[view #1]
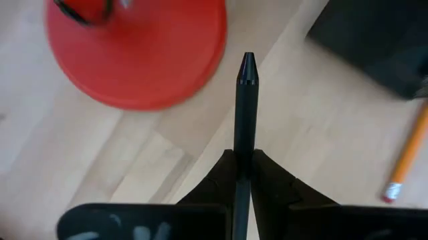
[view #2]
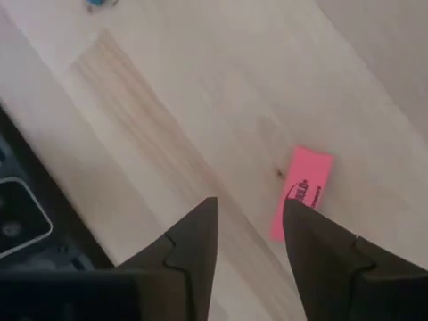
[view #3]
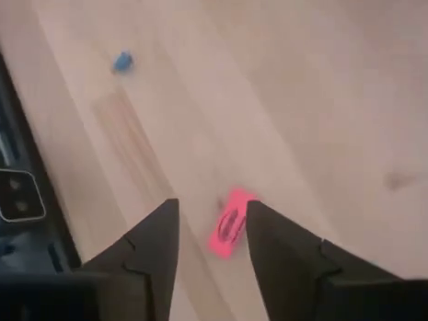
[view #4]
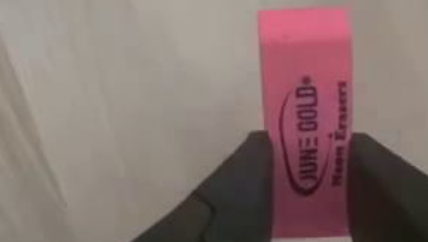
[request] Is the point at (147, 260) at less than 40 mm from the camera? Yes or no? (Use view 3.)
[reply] no
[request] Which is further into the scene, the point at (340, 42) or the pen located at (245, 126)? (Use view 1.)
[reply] the point at (340, 42)
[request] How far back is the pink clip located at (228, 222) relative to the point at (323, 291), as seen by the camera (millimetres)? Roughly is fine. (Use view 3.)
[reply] 165 mm
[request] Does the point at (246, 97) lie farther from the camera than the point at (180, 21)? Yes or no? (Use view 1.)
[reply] no
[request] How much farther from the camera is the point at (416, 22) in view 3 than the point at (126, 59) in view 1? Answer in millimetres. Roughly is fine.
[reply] 70 mm
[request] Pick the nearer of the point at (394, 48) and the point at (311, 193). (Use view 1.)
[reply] the point at (311, 193)
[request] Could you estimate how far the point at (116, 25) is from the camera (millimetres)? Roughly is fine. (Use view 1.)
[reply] 163 mm
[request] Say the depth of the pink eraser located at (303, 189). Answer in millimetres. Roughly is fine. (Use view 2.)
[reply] 143 mm
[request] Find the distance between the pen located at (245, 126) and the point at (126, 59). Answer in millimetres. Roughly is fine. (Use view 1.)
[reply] 118 mm
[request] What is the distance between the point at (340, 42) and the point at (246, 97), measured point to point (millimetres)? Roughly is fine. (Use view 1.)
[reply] 137 mm
